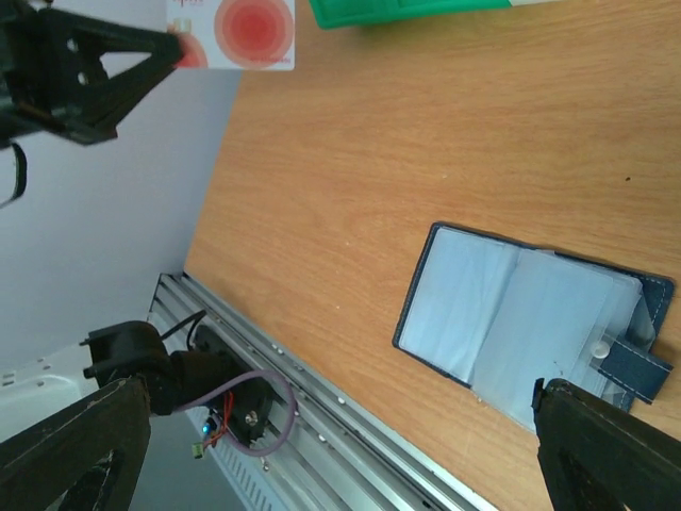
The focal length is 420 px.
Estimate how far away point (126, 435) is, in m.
0.085
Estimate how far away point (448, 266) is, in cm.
30.2
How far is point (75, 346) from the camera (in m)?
0.415
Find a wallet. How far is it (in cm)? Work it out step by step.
Location: (502, 313)
Endpoints: (516, 419), (558, 251)
Apparent size = sqrt((558 - 516)**2 + (419 - 251)**2) = 173 px
True size ~ 10.2 cm
Depth = focal length * true size / apparent size = 420 * 10.2 / 173 = 24.8 cm
